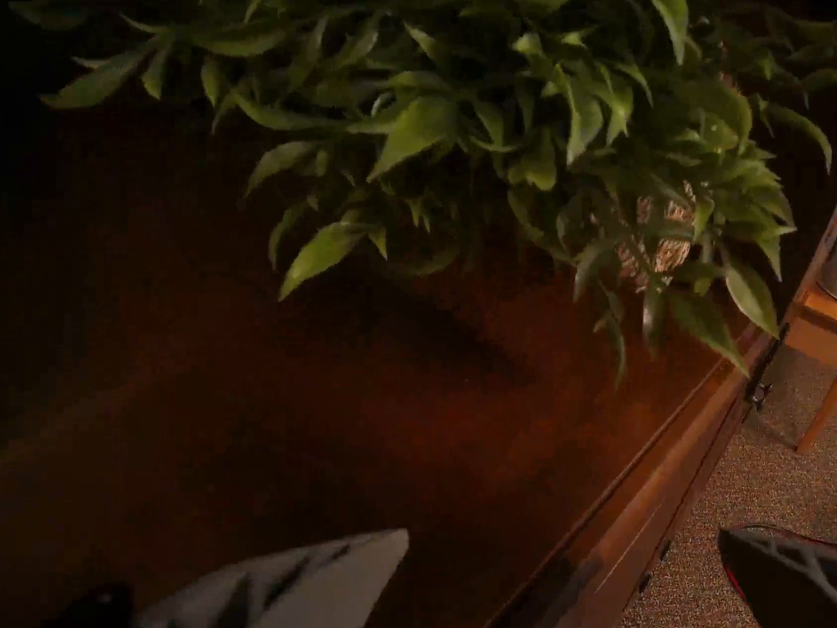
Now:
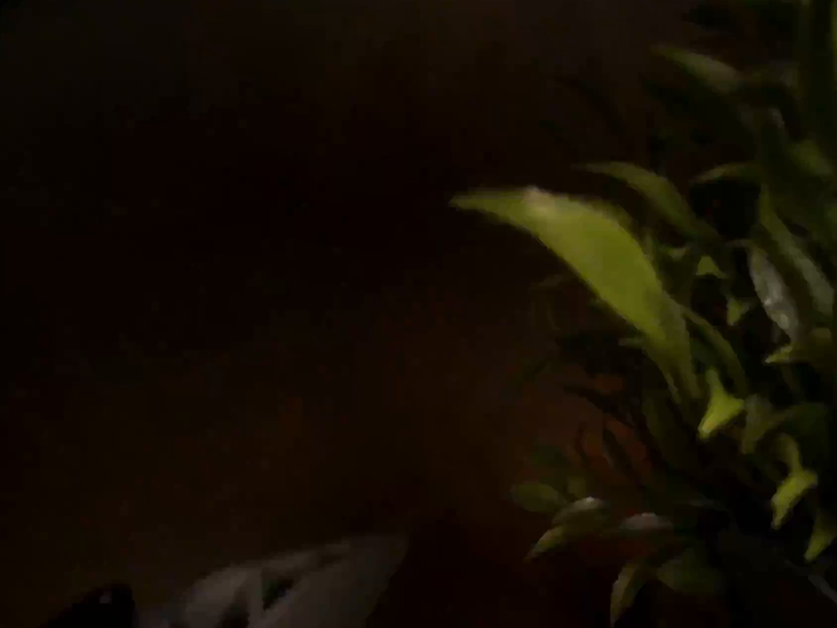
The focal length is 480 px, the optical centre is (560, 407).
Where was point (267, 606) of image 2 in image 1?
on the gripper
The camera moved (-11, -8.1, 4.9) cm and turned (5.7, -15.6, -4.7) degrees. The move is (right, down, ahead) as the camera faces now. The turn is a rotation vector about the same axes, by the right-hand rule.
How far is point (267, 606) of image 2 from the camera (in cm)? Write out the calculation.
Same point in image 1: it moves with the camera, so can't triangulate
Depth by eye ≈ 7.1 cm
